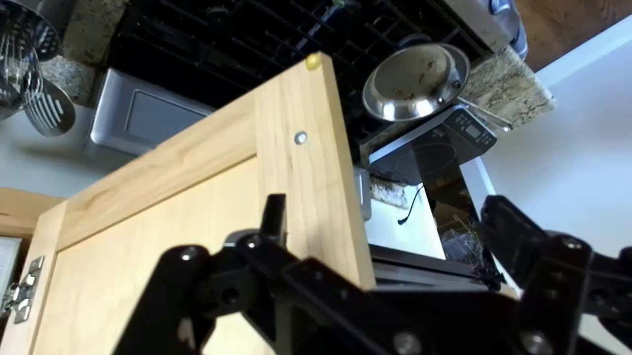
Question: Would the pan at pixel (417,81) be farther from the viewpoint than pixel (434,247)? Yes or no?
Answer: No.

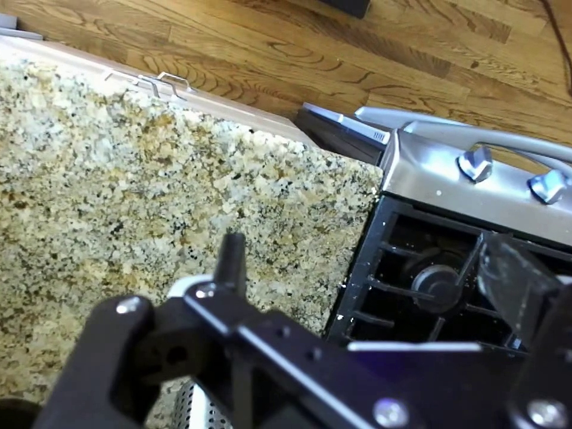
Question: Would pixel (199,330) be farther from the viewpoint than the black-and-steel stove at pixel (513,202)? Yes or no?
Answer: No.

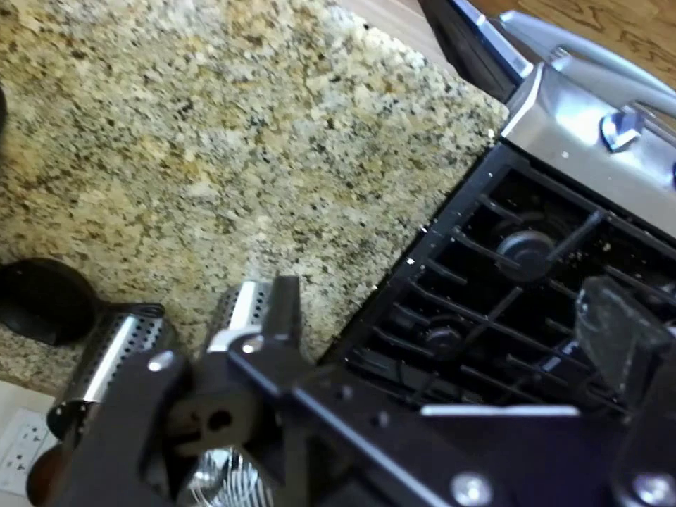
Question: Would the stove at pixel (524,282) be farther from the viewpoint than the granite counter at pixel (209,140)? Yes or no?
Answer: Yes.

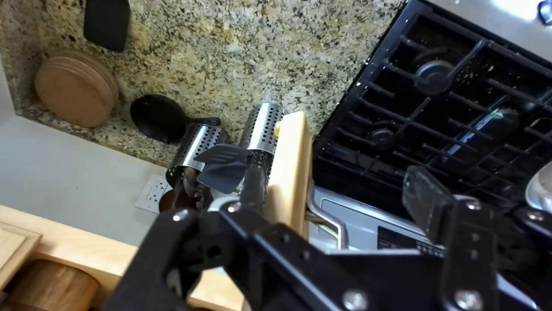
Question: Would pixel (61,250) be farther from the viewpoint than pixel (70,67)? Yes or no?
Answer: No.

